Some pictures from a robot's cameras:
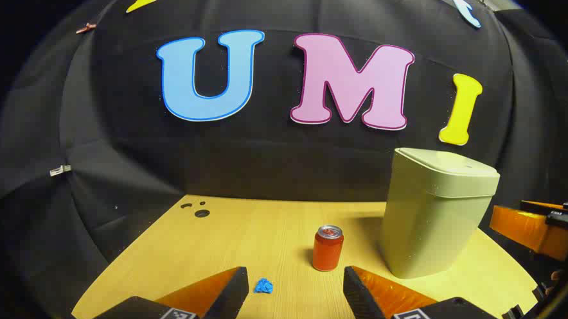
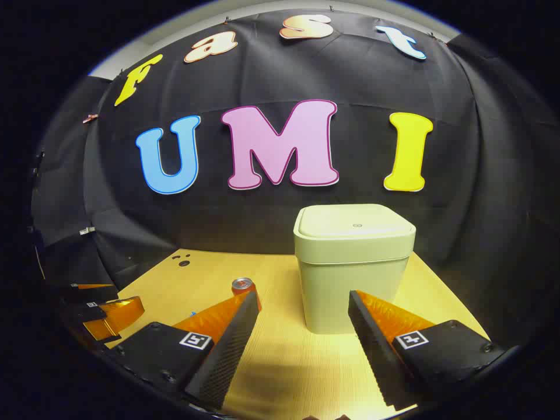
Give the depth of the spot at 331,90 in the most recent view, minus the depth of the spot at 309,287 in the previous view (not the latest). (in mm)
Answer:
81
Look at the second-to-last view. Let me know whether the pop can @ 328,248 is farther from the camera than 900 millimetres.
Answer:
nope
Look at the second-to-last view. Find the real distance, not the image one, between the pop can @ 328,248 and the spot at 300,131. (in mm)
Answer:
386
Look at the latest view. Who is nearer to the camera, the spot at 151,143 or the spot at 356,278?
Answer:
spot at 356,278
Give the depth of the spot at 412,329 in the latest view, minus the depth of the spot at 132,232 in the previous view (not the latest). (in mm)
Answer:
-575
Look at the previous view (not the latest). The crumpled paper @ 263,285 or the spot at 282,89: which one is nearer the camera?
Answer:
crumpled paper @ 263,285
